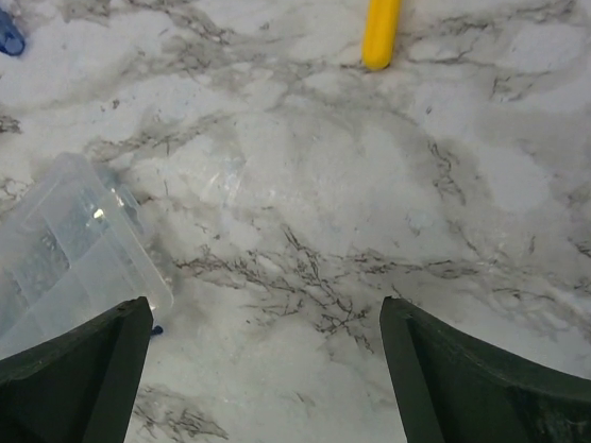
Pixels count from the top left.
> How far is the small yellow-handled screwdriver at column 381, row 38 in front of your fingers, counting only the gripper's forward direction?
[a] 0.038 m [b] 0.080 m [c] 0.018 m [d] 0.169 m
[d] 0.169 m
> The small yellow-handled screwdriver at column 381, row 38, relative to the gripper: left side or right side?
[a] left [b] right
[b] right
